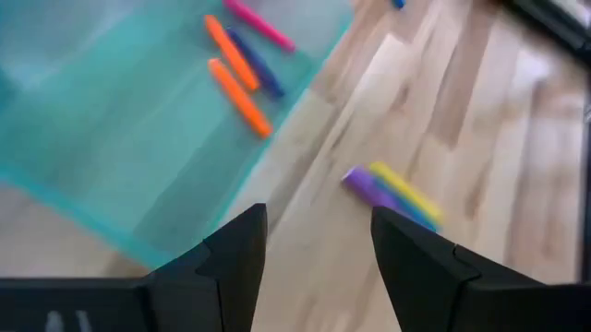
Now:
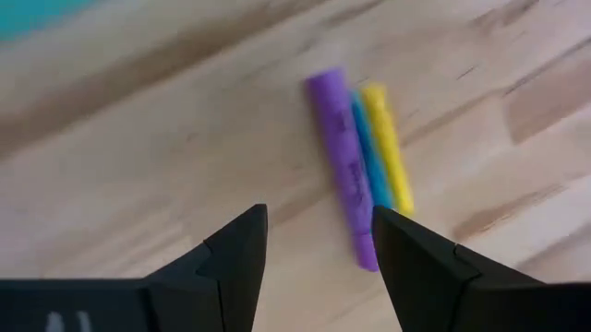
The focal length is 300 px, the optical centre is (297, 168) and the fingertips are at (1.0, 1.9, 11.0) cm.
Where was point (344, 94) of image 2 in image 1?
[366, 177]
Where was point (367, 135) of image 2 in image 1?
[389, 189]
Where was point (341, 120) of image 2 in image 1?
[373, 190]
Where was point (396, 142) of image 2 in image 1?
[404, 184]
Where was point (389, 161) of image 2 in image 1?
[409, 195]
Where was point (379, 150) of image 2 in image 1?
[400, 193]
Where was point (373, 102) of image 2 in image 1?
[380, 171]
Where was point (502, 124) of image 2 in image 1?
[440, 144]
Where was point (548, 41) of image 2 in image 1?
[427, 97]
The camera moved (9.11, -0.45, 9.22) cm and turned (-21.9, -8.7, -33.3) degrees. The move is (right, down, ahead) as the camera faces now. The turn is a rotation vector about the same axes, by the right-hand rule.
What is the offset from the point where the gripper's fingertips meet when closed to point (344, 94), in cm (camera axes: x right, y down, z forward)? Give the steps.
In image 1: (366, 177)
Lens distortion: small
Corrected for the turn = (366, 177) rotated by (21.9, 8.7, 33.3) degrees = (434, 117)
Shift in x = 434 − 344 = 90 px
Pixels from centre = 434 − 297 = 137 px
Depth = (focal length × move right − pixels from centre × move ahead) ÷ shift = (300 × 9.11 − 137 × 9.22) ÷ 90 = (2733 − 1263.14) ÷ 90 = 1469.86 ÷ 90 = 16.3 cm
Right of the camera = (x − centre x) × depth ÷ focal length = (344 − 297) × 16.3 ÷ 300 = 2.6 cm
Down from the camera = (y − centre y) × depth ÷ focal length = (94 − 168) × 16.3 ÷ 300 = -4.0 cm
Offset = (right, down, depth) − fingertips = (2.6, -4.0, 16.3) − (1.0, 1.9, 11.0) = (1.6, -5.9, 5.3) cm
Is that point where the fingertips would close? no
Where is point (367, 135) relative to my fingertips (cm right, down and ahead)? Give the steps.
In image 1: (389, 189)
Lens distortion: small
Corrected for the turn = (389, 189) rotated by (21.9, 8.7, 33.3) degrees = (446, 142)
Shift in x = 446 − 367 = 79 px
Pixels from centre = 446 − 297 = 149 px
Depth = (focal length × move right − pixels from centre × move ahead) ÷ shift = (300 × 9.11 − 149 × 9.22) ÷ 79 = (2733 − 1373.78) ÷ 79 = 1359.22 ÷ 79 = 17.2 cm
Right of the camera = (x − centre x) × depth ÷ focal length = (367 − 297) × 17.2 ÷ 300 = 4.0 cm
Down from the camera = (y − centre y) × depth ÷ focal length = (135 − 168) × 17.2 ÷ 300 = -1.9 cm
Offset = (right, down, depth) − fingertips = (4.0, -1.9, 17.2) − (1.0, 1.9, 11.0) = (3.0, -3.8, 6.2) cm
Is that point where the fingertips would close? no
